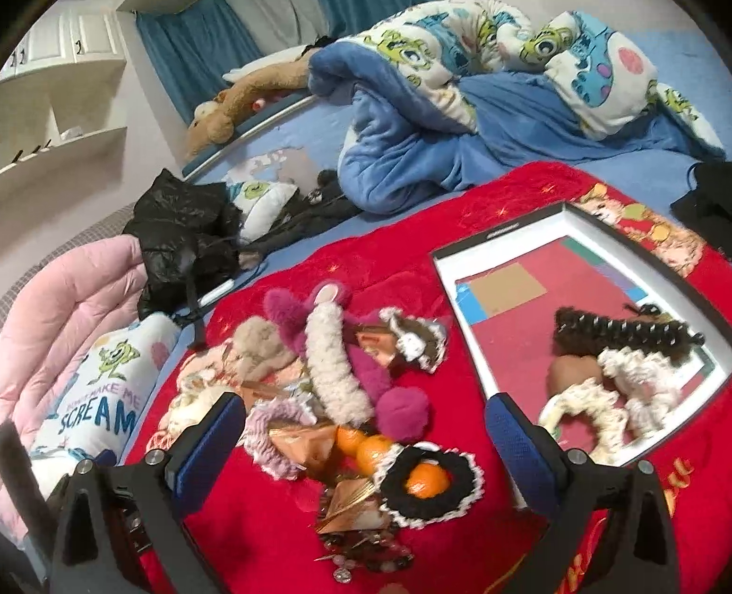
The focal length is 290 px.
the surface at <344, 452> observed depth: 21.2 centimeters
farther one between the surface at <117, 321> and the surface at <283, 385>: the surface at <117, 321>
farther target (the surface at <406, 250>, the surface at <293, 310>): the surface at <406, 250>
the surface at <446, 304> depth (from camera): 34.2 centimeters
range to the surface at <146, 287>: 78.2 centimeters
